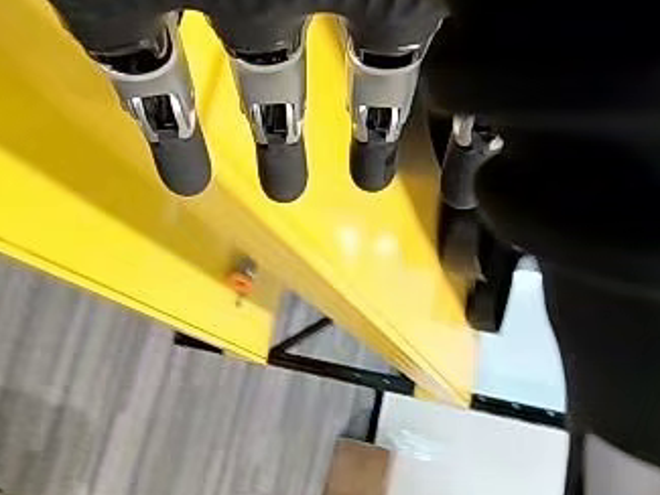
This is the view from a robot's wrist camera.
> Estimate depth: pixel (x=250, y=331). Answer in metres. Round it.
Approximately 0.90 metres.
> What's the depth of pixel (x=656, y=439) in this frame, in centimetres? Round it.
6 centimetres from the camera.
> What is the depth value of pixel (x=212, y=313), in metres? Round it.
Its depth is about 0.81 metres.
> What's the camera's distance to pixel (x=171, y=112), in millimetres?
About 145 millimetres from the camera.
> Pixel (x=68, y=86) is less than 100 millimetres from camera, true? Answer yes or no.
No
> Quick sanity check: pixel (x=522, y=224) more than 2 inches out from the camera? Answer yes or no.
Yes
